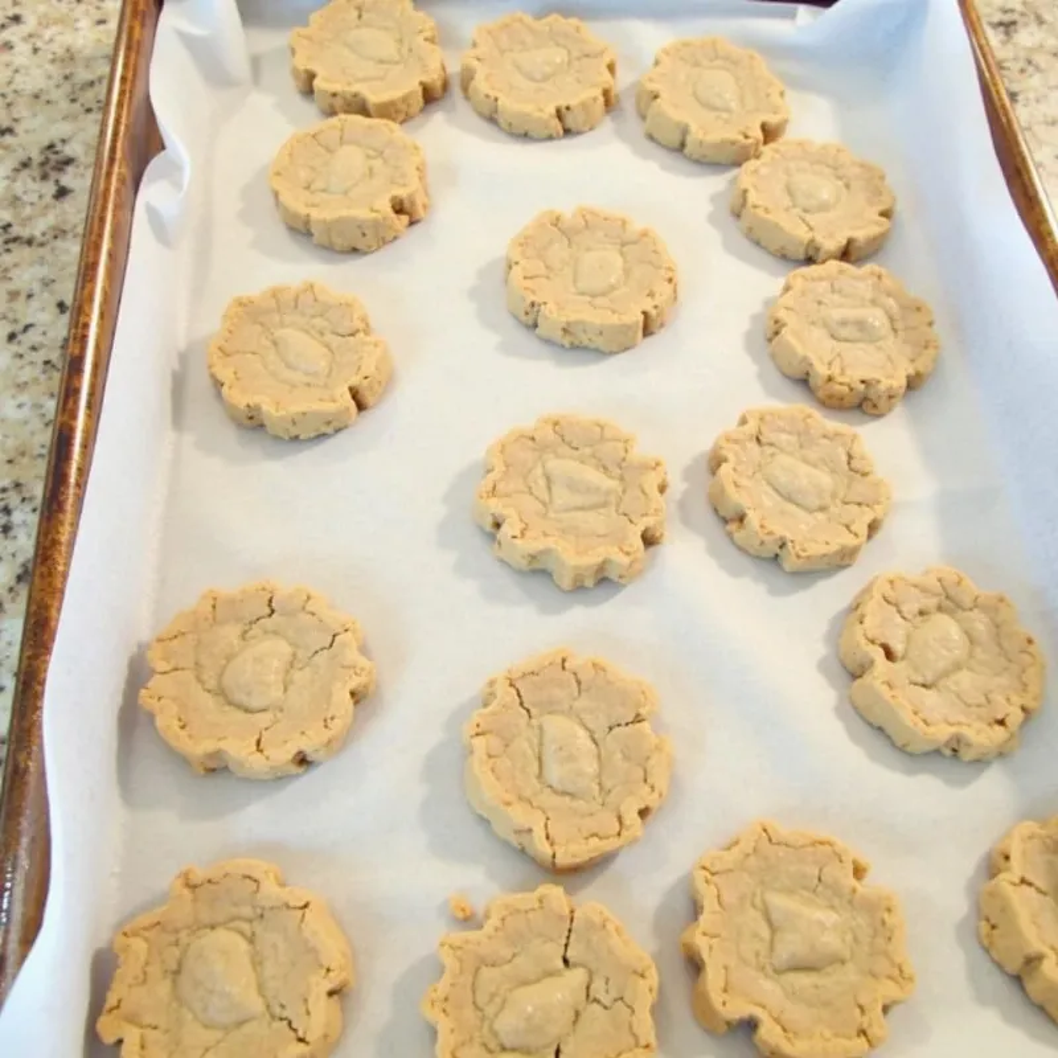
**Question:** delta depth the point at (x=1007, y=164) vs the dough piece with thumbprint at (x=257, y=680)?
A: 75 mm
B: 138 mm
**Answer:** A

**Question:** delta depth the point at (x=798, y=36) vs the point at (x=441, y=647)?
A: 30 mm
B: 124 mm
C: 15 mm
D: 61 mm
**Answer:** B

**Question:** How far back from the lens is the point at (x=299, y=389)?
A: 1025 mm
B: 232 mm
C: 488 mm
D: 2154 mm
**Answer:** C

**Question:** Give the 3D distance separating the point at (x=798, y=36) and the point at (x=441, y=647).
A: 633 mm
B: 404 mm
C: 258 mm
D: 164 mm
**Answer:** C

